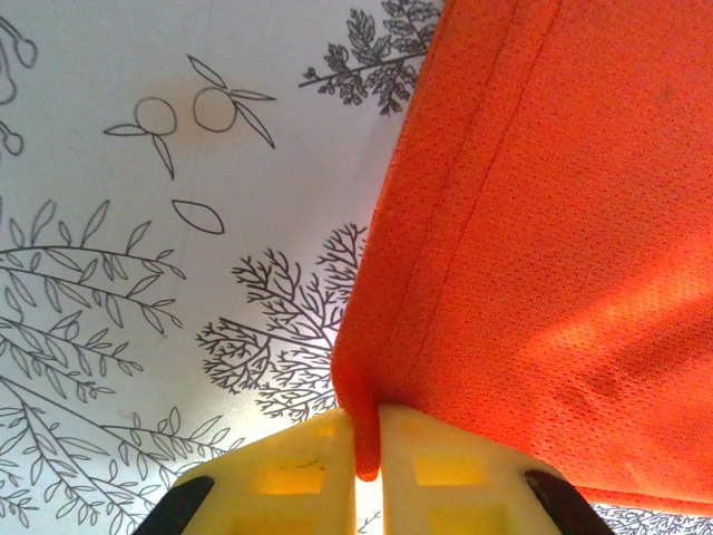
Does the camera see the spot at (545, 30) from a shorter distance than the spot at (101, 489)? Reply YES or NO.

YES

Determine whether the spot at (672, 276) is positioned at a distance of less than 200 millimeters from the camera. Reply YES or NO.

YES

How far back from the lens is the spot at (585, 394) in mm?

The spot at (585, 394) sits about 93 millimeters away.

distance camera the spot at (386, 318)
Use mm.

The spot at (386, 318) sits about 83 millimeters away.

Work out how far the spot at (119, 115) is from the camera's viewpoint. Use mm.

Close to 67 millimeters.

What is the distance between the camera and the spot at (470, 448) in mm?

Roughly 71 millimeters.

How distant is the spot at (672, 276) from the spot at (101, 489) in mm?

My estimate is 127 millimeters.

